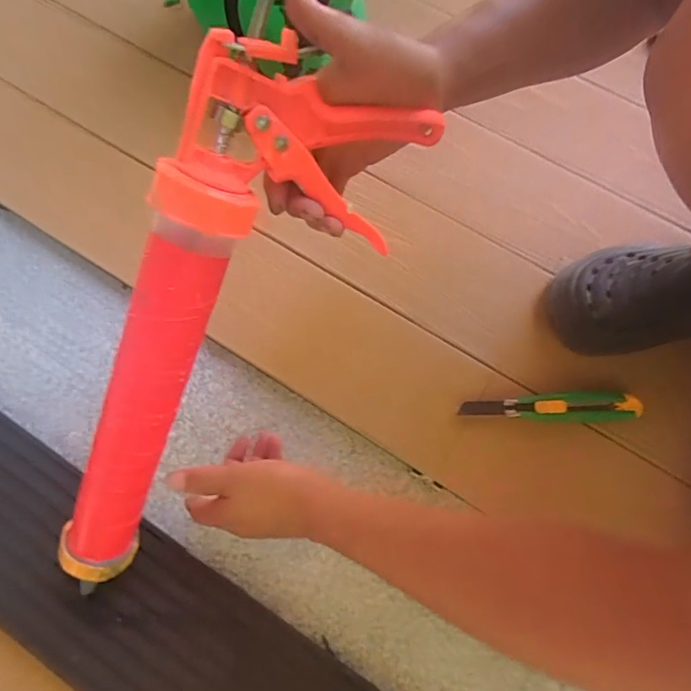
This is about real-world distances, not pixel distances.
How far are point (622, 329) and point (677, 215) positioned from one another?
0.218 m

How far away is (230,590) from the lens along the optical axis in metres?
0.521

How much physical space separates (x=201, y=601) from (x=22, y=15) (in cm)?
82.8

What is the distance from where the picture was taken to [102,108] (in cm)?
67.3

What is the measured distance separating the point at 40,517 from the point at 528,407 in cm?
55.2

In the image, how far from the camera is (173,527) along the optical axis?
1.785ft

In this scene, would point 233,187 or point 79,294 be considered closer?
point 233,187

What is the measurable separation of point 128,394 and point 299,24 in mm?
269

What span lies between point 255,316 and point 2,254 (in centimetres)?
36.6

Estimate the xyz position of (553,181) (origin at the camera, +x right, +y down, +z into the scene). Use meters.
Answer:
(0.285, -0.225, 0.649)

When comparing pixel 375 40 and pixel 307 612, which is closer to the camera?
pixel 375 40

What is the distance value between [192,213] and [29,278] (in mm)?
477

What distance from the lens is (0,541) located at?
489mm

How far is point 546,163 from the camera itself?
2.147 ft

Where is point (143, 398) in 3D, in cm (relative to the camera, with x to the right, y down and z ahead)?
(-15.0, 3.9, 35.2)

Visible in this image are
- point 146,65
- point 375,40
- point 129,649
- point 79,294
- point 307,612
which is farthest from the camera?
point 146,65

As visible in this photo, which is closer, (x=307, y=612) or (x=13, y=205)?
(x=307, y=612)

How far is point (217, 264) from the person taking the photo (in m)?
0.318

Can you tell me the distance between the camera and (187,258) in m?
0.307

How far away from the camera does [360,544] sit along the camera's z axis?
1.066 ft

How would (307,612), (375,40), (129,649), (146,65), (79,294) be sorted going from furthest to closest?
(146,65), (79,294), (307,612), (129,649), (375,40)

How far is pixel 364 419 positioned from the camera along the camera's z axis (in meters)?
0.558

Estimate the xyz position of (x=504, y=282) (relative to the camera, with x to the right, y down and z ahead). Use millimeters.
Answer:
(205, -81, 612)
